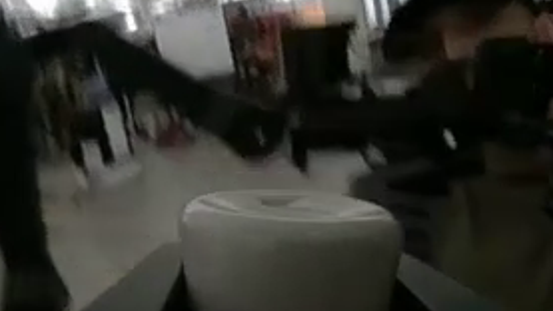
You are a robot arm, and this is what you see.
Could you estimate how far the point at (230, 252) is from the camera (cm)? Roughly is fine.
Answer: ~9cm
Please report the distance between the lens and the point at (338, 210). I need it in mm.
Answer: ~96mm
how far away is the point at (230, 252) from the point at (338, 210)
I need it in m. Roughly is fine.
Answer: ~0.02m
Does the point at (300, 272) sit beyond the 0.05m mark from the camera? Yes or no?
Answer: Yes
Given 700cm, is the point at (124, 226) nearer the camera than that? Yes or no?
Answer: Yes
